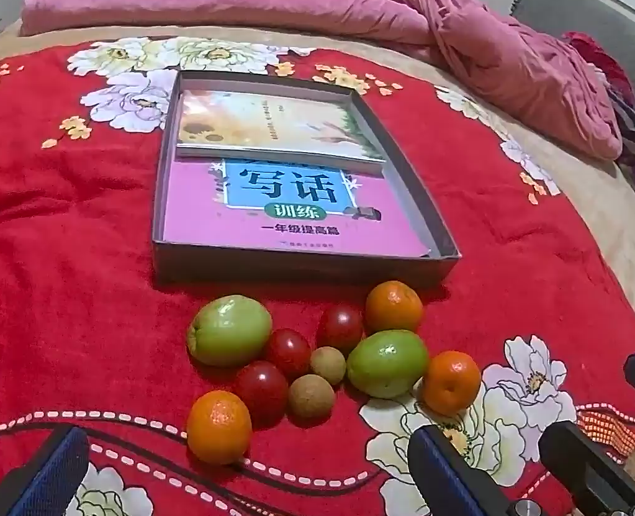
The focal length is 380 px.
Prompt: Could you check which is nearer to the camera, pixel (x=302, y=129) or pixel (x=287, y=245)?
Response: pixel (x=287, y=245)

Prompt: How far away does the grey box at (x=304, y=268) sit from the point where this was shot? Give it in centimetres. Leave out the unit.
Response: 25.7

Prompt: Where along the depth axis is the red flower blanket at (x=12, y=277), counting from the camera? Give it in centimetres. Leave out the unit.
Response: 20.1

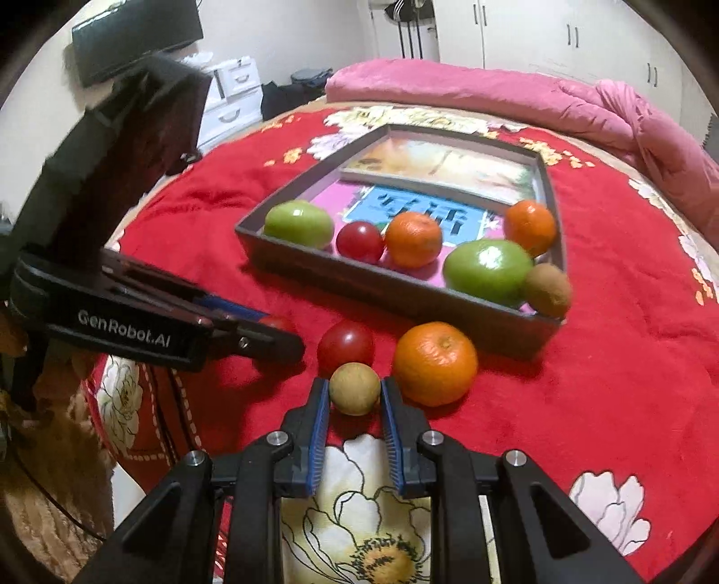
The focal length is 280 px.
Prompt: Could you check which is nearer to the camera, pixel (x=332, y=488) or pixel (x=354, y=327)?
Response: pixel (x=332, y=488)

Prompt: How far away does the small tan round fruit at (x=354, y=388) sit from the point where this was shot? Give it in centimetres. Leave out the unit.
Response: 11.1

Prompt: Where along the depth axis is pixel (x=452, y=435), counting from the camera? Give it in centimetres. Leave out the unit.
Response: 11.7

